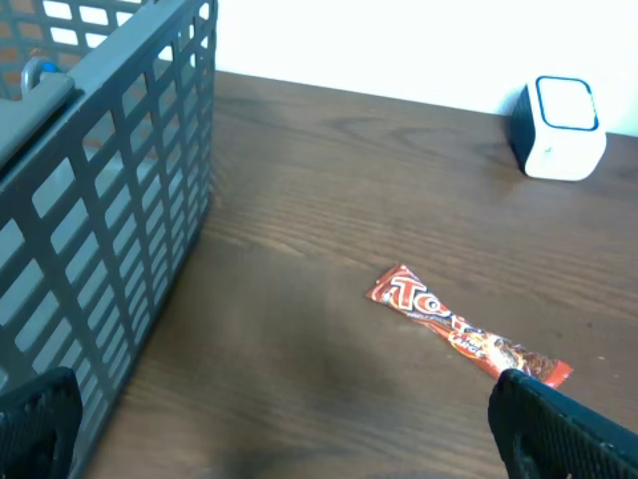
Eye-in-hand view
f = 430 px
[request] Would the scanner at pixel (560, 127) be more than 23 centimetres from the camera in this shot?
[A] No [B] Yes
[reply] B
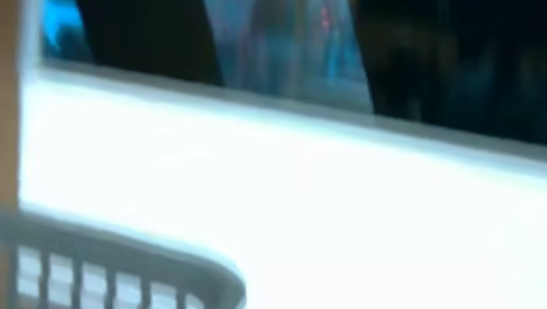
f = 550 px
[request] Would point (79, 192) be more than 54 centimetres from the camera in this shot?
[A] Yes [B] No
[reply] A
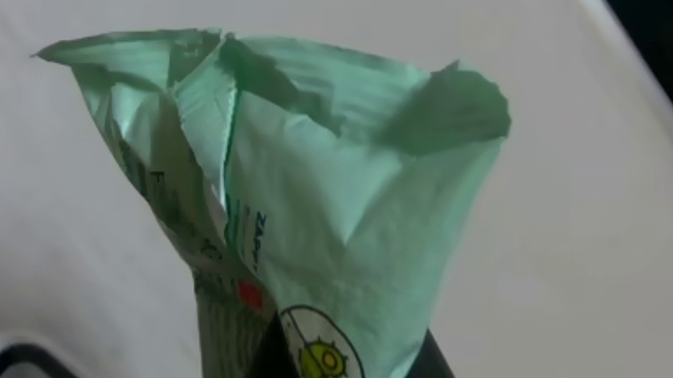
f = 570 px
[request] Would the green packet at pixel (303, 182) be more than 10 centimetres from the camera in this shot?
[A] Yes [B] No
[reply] B
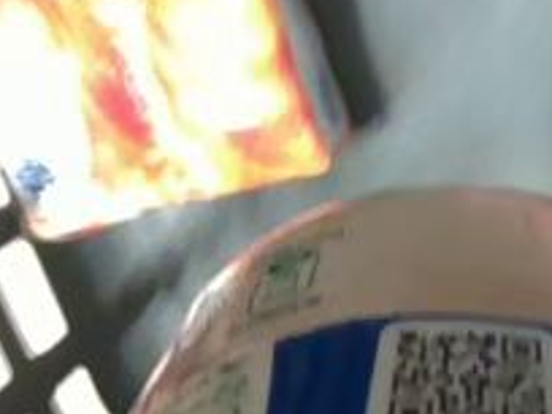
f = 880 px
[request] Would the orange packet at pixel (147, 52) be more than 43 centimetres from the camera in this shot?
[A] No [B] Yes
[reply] A
